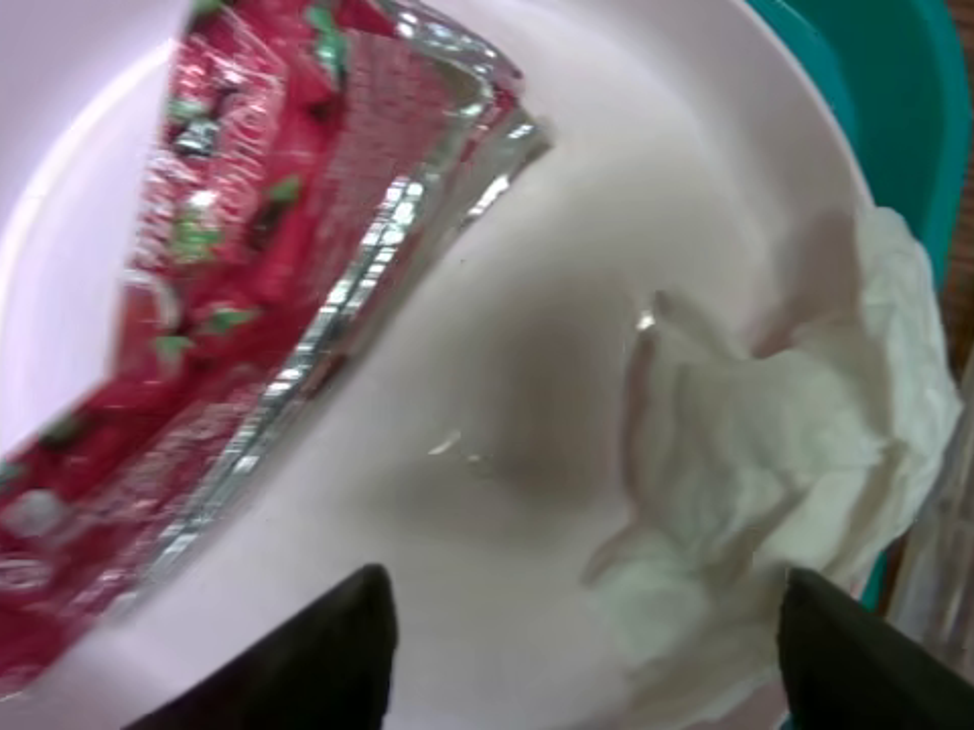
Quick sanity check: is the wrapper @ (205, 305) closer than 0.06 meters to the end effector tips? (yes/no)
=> No.
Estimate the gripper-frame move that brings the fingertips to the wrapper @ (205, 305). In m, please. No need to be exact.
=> left by 0.07 / up by 0.03 / forward by 0.03
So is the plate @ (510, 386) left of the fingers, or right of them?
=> left
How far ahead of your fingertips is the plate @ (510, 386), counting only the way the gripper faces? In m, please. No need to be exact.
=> 0.05
